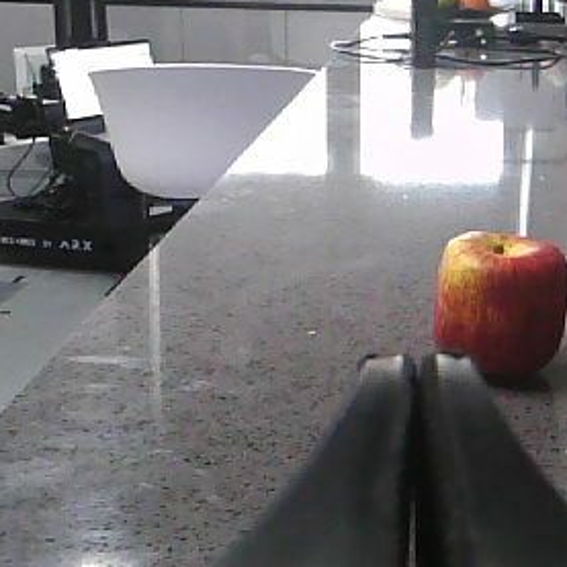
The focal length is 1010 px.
Looking at the picture, what's the actual width of the apple at pixel 500,293? 2.5 in
